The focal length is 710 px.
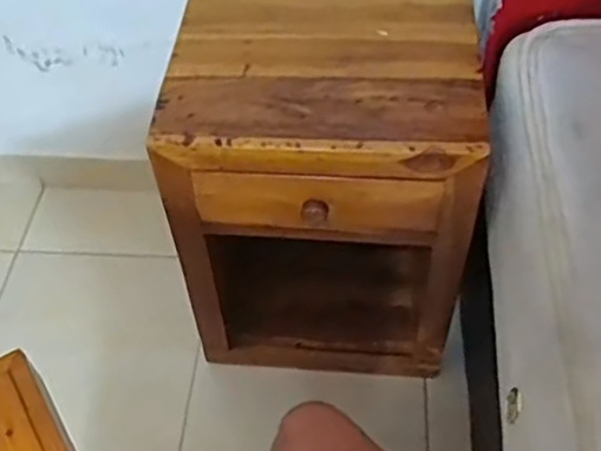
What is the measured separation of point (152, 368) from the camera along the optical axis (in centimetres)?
126.2

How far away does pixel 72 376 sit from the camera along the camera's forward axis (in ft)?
4.096

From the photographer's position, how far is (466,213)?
2.971 feet

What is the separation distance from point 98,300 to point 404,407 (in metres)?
0.625

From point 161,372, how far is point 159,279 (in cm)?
19.0

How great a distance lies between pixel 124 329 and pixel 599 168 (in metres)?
0.857

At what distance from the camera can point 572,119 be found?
852 millimetres

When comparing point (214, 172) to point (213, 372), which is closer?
point (214, 172)

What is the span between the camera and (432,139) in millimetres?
832

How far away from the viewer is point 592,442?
0.637 metres

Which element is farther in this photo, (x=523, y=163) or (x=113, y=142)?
(x=113, y=142)

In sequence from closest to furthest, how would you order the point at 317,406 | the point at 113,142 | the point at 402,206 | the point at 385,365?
1. the point at 317,406
2. the point at 402,206
3. the point at 385,365
4. the point at 113,142

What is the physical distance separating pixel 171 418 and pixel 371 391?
1.377 ft

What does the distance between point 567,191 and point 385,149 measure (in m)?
0.208

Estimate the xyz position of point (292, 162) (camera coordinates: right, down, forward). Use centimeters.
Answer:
(-1.0, -7.6, 85.6)

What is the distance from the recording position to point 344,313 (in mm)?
1346

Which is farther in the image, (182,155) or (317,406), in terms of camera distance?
(182,155)

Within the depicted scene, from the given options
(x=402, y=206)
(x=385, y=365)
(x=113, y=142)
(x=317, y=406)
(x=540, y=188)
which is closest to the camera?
(x=317, y=406)

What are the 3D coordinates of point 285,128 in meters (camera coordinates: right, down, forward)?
(-0.018, -0.115, 0.837)

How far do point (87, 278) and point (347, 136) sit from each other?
732 millimetres

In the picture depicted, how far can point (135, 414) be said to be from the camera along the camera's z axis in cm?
121.3

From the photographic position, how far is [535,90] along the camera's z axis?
2.938ft

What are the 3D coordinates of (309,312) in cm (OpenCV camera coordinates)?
(1.8, 16.2, 133.9)
